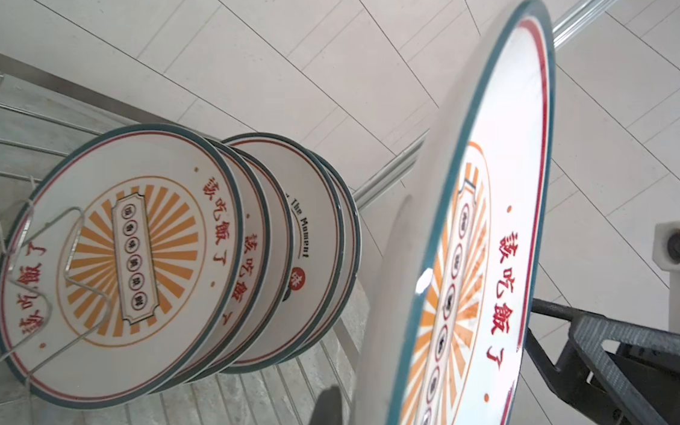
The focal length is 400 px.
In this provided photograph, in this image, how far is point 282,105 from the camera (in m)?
0.66

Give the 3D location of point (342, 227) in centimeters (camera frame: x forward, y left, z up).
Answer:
(35.2, -0.2, -1.2)

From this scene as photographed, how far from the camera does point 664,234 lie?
28.0 centimetres

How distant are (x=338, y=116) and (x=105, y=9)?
39.5 cm

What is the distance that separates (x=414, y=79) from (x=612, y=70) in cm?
36.7

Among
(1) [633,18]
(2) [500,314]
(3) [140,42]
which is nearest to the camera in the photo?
(2) [500,314]

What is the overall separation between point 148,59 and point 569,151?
2.349ft

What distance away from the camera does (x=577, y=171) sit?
0.73 metres

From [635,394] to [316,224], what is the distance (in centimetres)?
23.7

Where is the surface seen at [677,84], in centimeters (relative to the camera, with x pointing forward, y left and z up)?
(66.7, -57.5, 20.5)

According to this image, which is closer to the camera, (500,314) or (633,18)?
(500,314)

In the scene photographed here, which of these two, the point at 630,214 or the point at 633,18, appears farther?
the point at 633,18

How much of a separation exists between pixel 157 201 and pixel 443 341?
0.23 metres

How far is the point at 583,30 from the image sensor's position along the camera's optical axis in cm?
76.1

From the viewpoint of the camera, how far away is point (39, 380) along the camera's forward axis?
0.854ft

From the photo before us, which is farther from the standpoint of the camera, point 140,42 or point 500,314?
point 140,42

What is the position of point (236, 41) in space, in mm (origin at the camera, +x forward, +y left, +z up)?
(534, 142, 218)

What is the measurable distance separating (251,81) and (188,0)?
0.480ft

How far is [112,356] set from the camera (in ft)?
0.88

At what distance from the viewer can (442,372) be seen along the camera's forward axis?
176 millimetres

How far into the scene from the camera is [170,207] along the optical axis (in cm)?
29.5

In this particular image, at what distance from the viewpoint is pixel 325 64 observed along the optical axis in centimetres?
62.8

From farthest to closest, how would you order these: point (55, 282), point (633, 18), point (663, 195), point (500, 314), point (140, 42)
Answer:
point (633, 18), point (663, 195), point (140, 42), point (55, 282), point (500, 314)
